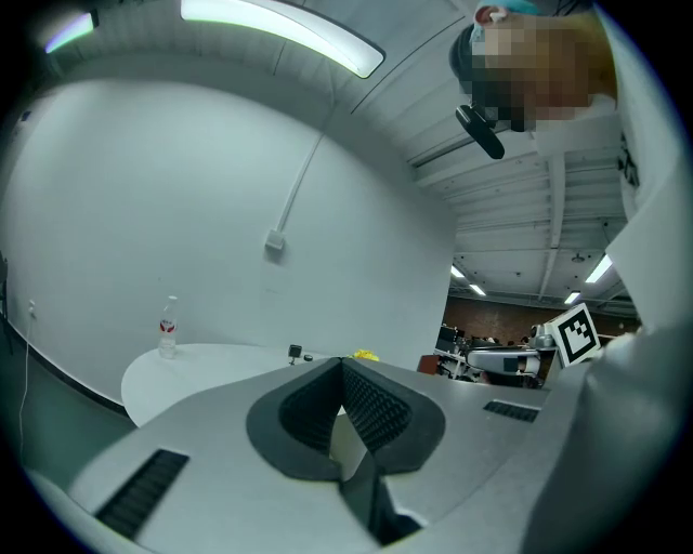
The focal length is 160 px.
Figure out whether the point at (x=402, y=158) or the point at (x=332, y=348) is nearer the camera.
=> point at (x=332, y=348)
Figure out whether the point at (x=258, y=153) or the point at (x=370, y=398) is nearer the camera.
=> point at (x=370, y=398)
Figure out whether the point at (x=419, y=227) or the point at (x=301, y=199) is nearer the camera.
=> point at (x=301, y=199)
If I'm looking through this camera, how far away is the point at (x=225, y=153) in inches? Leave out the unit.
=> 25.2
